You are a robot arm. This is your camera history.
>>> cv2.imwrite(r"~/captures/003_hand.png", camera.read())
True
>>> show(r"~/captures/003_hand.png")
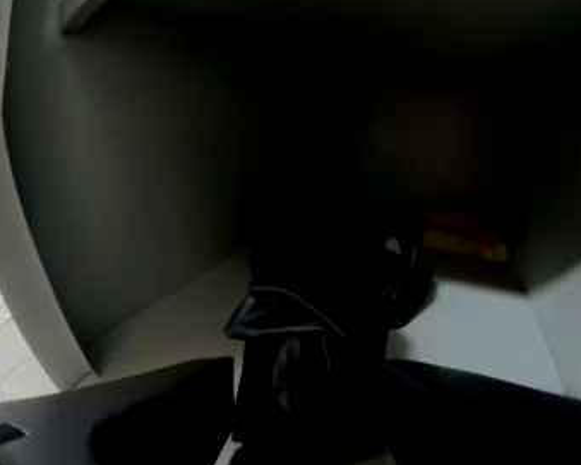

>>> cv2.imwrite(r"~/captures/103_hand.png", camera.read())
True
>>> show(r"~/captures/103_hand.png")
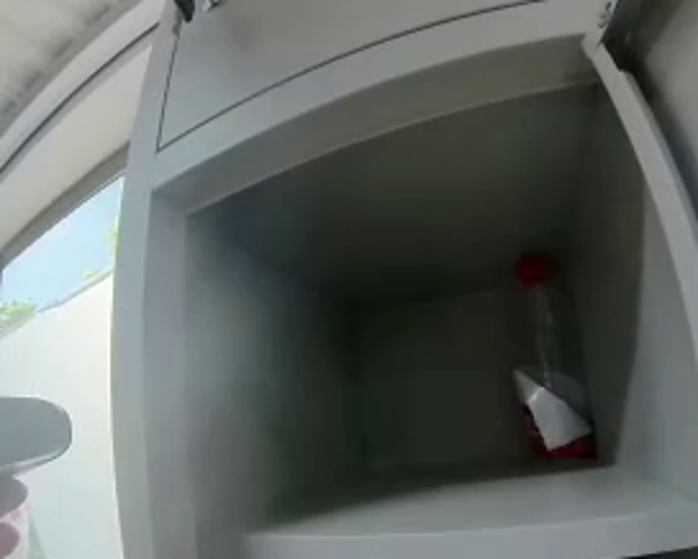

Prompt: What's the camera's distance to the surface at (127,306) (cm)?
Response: 20.3cm

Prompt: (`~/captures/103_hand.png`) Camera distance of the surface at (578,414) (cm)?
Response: 32.0cm

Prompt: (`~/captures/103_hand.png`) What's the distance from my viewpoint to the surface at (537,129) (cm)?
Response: 25.3cm

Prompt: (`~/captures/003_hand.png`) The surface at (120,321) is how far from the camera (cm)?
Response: 17.4cm

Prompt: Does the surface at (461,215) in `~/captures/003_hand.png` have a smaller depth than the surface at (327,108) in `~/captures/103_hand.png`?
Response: No

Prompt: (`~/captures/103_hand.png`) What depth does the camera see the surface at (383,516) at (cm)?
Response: 21.0cm

